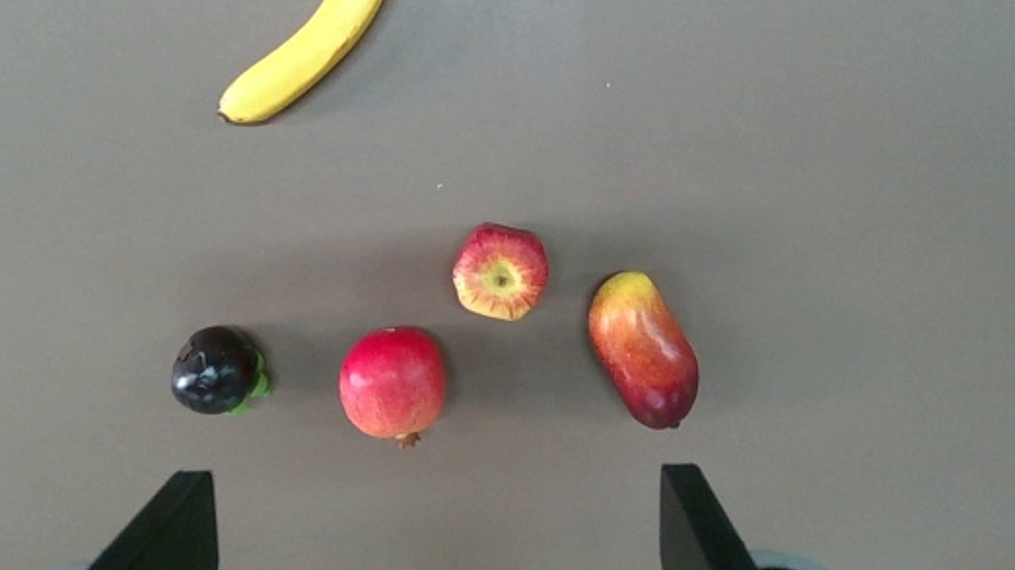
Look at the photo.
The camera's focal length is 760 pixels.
- point-to-point distance the banana at [282, 74]–the oblong red-yellow fruit at [646, 355]: 31.9 centimetres
- estimated depth of the oblong red-yellow fruit at [646, 355]: 53.0 centimetres
- the oblong red-yellow fruit at [646, 355] width estimate: 6.0 centimetres
- breadth of the red apple at [504, 267]: 6.4 centimetres
- longest extent of the oblong red-yellow fruit at [646, 355]: 11.1 centimetres
